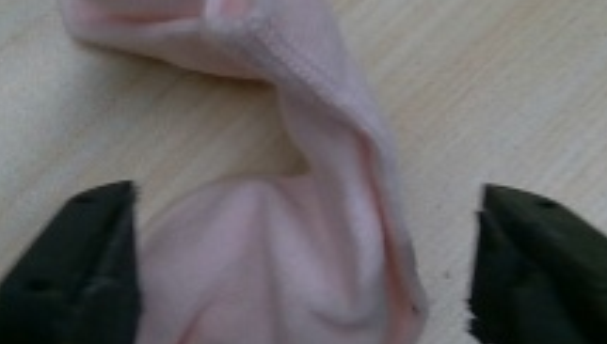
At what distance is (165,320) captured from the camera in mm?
100

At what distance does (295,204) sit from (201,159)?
0.097 feet

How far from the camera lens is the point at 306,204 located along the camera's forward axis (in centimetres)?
10.5

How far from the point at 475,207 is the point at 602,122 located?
0.036 metres

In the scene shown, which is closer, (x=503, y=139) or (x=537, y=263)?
(x=537, y=263)

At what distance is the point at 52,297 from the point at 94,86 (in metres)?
0.069

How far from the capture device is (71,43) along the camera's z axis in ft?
0.407

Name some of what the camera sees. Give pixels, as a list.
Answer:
- pink sock [278, 325]

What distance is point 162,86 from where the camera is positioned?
12.6 centimetres

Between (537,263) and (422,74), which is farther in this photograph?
(422,74)

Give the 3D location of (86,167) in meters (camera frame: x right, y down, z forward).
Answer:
(-0.044, -0.001, 0.121)

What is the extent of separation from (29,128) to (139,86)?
2.4 centimetres

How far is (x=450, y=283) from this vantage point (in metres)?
0.130

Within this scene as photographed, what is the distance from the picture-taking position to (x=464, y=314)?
13.0cm

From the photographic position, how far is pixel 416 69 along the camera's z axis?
0.446 feet

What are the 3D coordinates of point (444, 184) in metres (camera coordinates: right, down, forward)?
(0.030, 0.003, 0.133)

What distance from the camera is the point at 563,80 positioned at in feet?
0.464
